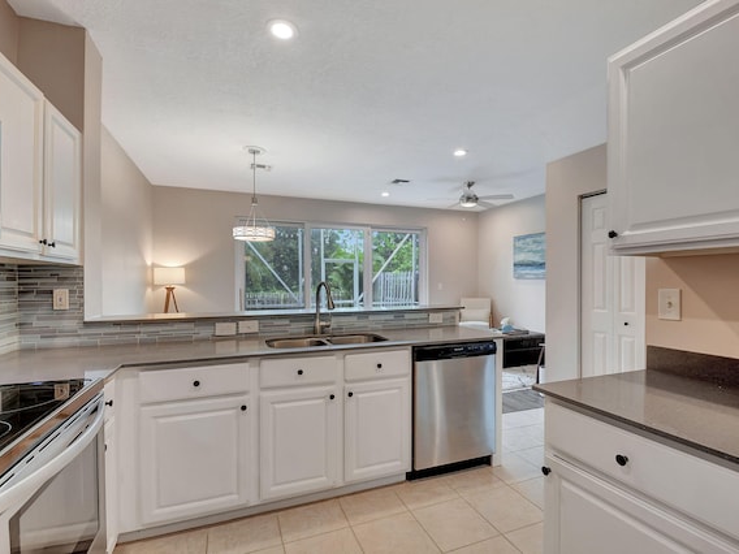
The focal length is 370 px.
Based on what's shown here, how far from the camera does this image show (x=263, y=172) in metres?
4.79

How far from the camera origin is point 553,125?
3.19m

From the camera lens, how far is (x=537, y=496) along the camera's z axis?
2220 mm

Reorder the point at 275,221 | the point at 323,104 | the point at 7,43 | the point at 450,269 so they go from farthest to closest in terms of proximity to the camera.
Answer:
the point at 450,269
the point at 275,221
the point at 323,104
the point at 7,43

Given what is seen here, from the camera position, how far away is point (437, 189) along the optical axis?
18.5 feet

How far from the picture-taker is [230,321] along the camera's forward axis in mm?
2457

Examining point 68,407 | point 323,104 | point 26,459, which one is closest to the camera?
point 26,459

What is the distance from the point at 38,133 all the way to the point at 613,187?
2397 millimetres

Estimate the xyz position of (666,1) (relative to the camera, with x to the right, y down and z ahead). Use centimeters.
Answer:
(143, -133, 177)

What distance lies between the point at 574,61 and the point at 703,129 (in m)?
1.48

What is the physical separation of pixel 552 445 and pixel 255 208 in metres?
5.51

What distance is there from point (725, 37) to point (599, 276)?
2.76 metres

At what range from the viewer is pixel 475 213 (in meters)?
7.52

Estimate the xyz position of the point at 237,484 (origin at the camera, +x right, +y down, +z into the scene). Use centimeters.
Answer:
(-68, 108, 195)

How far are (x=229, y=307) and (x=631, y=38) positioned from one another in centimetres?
556

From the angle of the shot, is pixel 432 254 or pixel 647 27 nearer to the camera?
pixel 647 27

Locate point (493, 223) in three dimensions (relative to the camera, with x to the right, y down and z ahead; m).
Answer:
(2.39, -1.04, 7.12)

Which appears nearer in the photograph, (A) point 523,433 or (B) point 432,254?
(A) point 523,433

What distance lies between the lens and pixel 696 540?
35.7 inches

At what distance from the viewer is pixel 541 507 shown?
6.93 feet

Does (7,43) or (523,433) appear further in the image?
(523,433)

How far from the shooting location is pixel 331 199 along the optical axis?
21.0ft

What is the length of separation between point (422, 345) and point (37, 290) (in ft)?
7.13
